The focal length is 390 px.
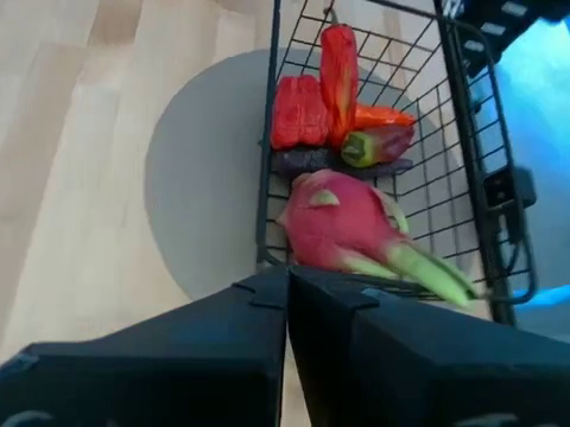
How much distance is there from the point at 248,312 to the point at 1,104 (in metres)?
0.414

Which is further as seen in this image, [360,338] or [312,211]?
[312,211]

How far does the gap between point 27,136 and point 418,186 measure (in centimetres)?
42.1

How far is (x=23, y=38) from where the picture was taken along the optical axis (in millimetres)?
381

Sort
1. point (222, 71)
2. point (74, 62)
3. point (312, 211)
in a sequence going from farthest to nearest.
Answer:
point (222, 71)
point (74, 62)
point (312, 211)

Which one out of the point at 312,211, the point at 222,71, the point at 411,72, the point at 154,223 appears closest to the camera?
the point at 312,211

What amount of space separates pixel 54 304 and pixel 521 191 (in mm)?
480

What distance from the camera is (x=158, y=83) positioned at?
16.24 inches

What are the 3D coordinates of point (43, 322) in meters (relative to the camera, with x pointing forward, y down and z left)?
(0.296, 0.089, 0.198)

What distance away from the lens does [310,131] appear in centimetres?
36.9

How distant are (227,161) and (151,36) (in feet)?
0.591

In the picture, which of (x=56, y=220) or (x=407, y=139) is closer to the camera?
(x=56, y=220)

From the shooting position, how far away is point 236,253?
1.214 ft

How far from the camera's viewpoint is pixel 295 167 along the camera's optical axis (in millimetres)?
383

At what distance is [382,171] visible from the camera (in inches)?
16.70

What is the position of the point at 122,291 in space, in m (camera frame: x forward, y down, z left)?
(0.324, 0.068, 0.142)

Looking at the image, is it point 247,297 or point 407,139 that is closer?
point 247,297

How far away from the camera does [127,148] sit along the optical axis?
37.4 cm

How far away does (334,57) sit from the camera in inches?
15.06

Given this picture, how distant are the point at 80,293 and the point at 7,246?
75 millimetres

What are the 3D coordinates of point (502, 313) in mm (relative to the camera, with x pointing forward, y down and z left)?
(437, 109, -235)

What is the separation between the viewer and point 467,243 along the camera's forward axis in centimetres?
46.3

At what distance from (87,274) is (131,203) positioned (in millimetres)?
76
